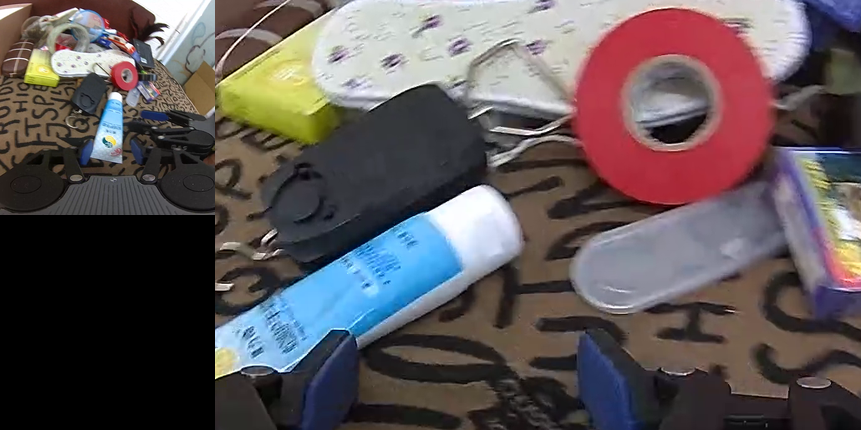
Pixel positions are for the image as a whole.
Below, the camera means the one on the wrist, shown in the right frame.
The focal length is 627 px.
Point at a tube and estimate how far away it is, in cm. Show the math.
Position in the image: (371, 272)
Opposite edges: (325, 266), (368, 345)
Apparent span = √((368 − 325)² + (345 − 266)²) = 90 px
True span ≈ 2.8 cm
Distance = focal length × true span ÷ apparent span = 627 × 2.8 ÷ 90 = 19.5 cm
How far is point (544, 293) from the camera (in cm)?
19.5
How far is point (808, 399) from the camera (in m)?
0.079
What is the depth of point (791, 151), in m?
0.191
